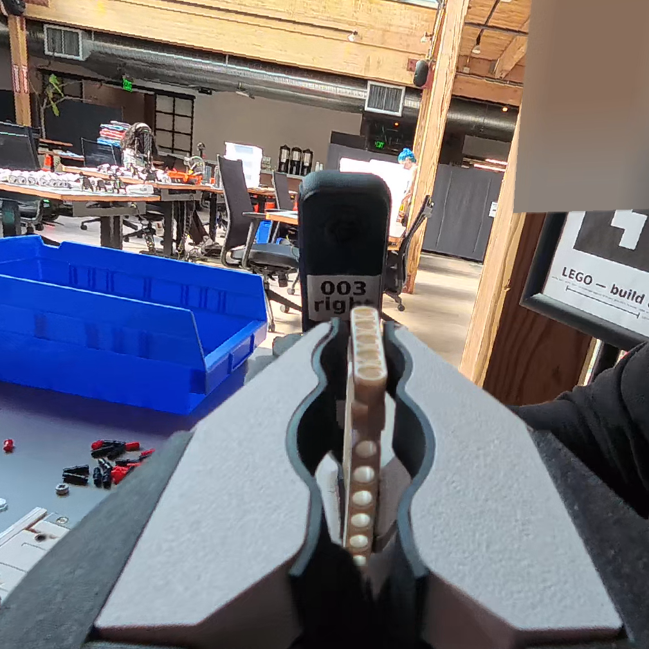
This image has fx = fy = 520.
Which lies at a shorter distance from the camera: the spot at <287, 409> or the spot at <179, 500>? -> The spot at <179, 500>
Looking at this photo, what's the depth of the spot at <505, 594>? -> About 62 mm
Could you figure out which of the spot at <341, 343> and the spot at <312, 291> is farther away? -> The spot at <312, 291>
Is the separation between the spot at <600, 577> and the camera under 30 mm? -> No
